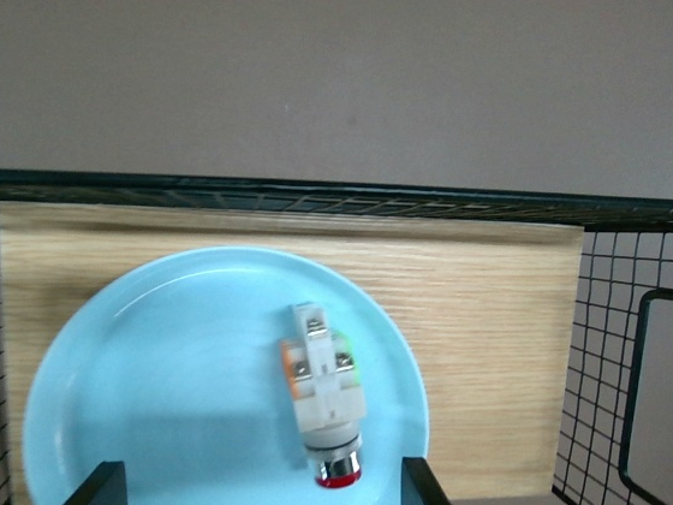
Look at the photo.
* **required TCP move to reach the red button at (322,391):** 0.022 m right, then 0.017 m up, then 0.037 m forward
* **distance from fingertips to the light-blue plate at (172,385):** 0.083 m
